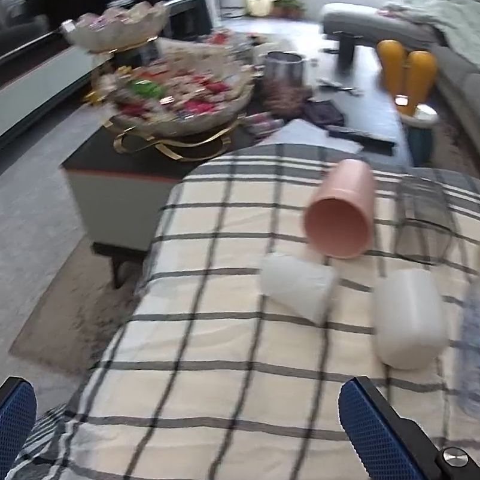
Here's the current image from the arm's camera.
If you counted objects on each side of the photo's vertical midline, which side's count, right or left, would include the pink cup at x=339, y=216? Format: JSON
=> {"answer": "right"}
Suppose a robot must pull the pink cup at x=339, y=216, not push it, so it lines up with the image centre. Which side of the pink cup at x=339, y=216 should the gripper hold, left or right? Format: JSON
=> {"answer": "left"}
